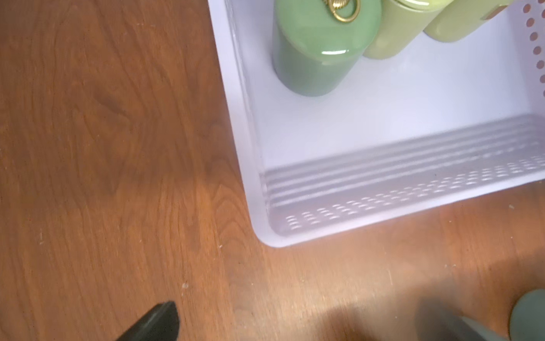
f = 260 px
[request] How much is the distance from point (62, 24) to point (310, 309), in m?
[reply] 0.349 metres
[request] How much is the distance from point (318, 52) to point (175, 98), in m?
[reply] 0.152 metres
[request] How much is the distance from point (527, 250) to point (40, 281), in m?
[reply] 0.484 metres
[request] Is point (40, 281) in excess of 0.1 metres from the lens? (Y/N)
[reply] Y
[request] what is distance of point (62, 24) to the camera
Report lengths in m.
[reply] 0.263 metres
